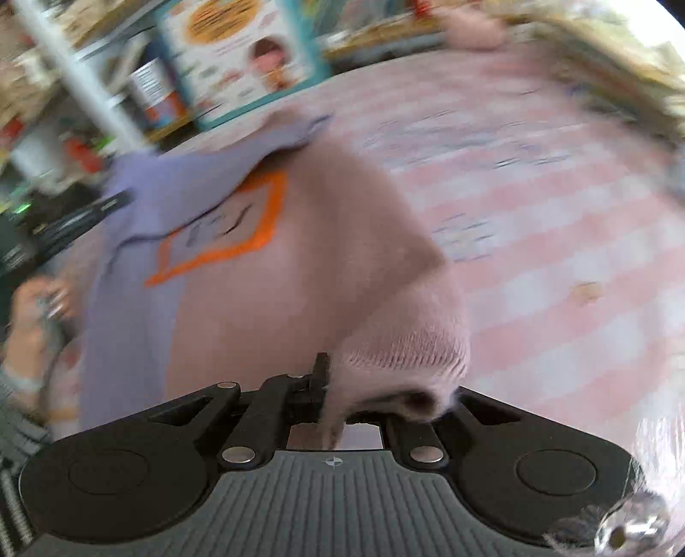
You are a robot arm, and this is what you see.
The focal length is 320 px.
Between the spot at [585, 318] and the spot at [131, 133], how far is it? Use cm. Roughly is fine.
76 cm
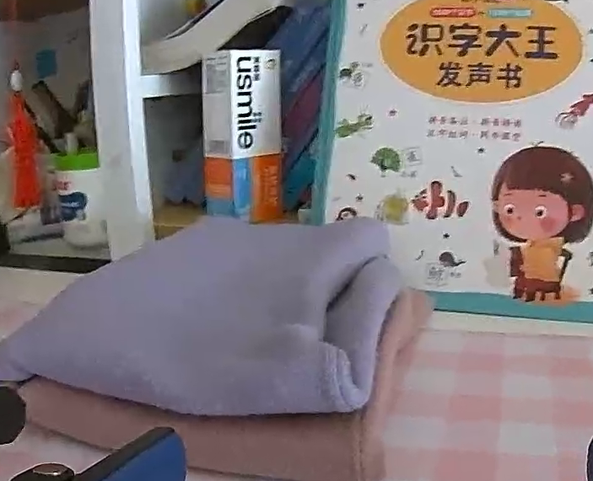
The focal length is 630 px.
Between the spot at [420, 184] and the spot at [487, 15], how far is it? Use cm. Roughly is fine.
14 cm
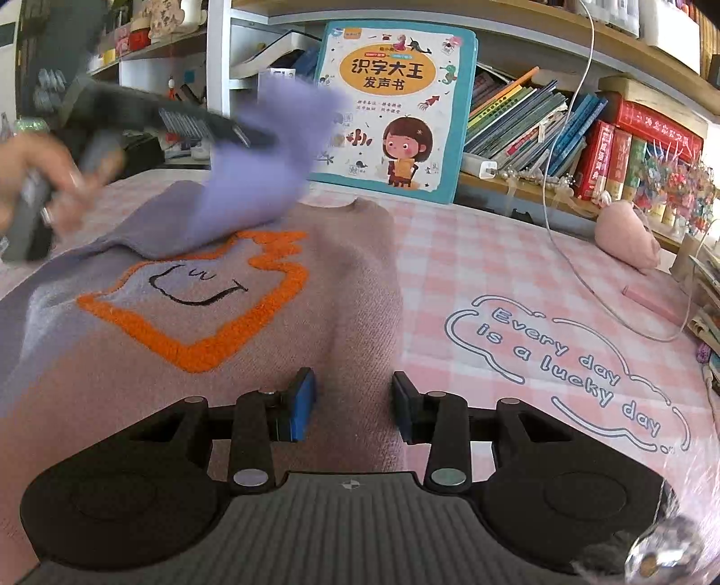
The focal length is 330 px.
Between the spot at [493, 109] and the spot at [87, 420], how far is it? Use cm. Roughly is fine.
59 cm
